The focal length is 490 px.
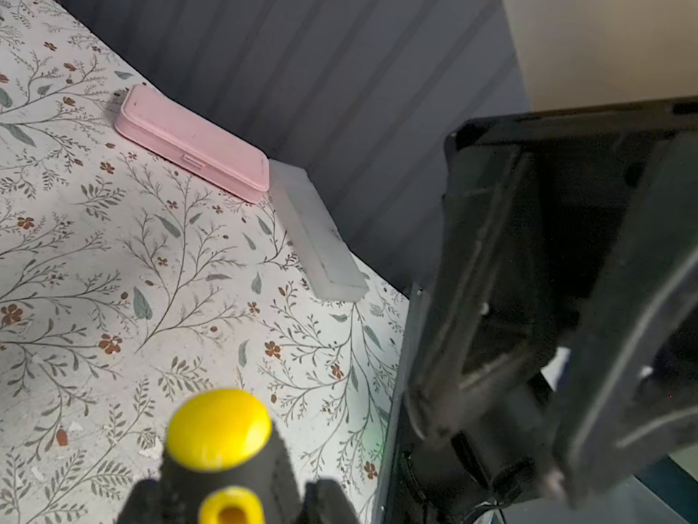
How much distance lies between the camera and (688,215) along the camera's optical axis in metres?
0.11

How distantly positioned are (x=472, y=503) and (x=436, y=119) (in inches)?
15.65

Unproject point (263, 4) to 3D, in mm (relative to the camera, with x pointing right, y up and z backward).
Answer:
(-112, 316, -615)

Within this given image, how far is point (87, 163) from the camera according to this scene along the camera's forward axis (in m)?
0.45

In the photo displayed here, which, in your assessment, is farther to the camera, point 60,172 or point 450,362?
point 60,172

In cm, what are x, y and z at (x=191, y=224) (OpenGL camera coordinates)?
(-16.7, 3.7, -49.7)

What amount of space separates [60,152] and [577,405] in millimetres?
482

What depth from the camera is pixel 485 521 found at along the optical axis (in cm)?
49.5

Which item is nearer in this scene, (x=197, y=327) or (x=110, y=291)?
(x=110, y=291)

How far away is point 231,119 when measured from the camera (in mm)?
689

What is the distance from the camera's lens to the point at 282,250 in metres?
0.58

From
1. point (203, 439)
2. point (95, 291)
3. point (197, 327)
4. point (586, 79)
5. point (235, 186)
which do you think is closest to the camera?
point (203, 439)

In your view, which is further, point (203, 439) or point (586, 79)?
point (586, 79)

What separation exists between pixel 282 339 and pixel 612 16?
0.40 meters

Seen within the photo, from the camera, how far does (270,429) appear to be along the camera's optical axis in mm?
77

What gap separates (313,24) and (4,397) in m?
0.53

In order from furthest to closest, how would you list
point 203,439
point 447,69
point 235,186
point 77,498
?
point 447,69 > point 235,186 > point 77,498 > point 203,439

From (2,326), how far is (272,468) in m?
0.32

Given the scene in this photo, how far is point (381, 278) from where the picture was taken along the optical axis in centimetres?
68.5

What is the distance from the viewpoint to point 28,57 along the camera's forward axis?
19.19 inches

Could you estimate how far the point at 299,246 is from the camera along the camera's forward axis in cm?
59.4

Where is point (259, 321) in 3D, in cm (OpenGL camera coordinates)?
(-8.9, -5.4, -47.7)

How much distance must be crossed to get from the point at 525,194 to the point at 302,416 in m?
0.34
